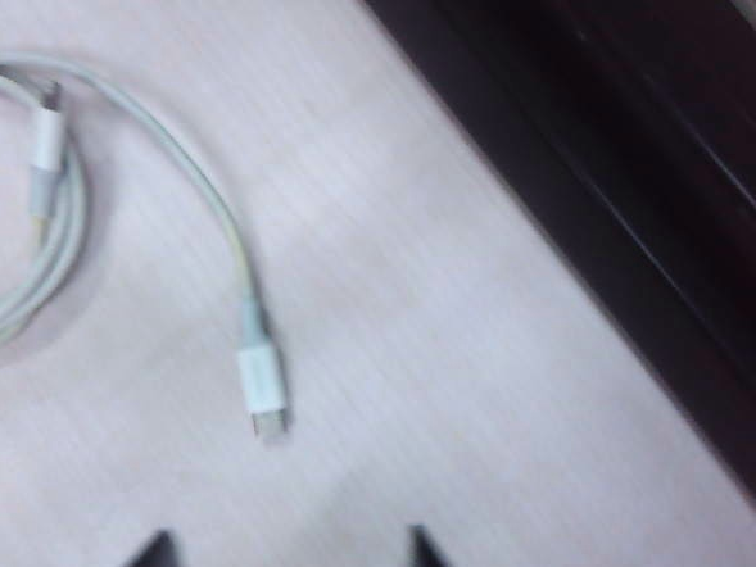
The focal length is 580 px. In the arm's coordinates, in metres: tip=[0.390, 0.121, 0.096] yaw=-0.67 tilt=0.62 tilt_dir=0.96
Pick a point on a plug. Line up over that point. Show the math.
Plug: at (261, 384)
Going straight down, the gripper lands at: (329, 465)
Gap right in the image ≈ -0.018 m
Gap up in the image ≈ 0.021 m
Image right, in the arm's axes = (cos(yaw), sin(yaw)) = (cos(-0.67), sin(-0.67)) = (0.784, -0.621)
Image up, in the arm's axes = (-sin(yaw), cos(yaw)) = (0.621, 0.784)
Move = gap right × image right + gap up × image up = -0.018 × (0.784, -0.621) + 0.021 × (0.621, 0.784) = (-0.001, 0.028) m
New position = tip + move = (0.390, 0.121) + (-0.001, 0.028) = (0.389, 0.149) m
Distance to move = √((-0.001)² + 0.028²) = 0.028 m
Lined up before moving (within 0.02 m)? 0.028 ≥ 0.02, so no
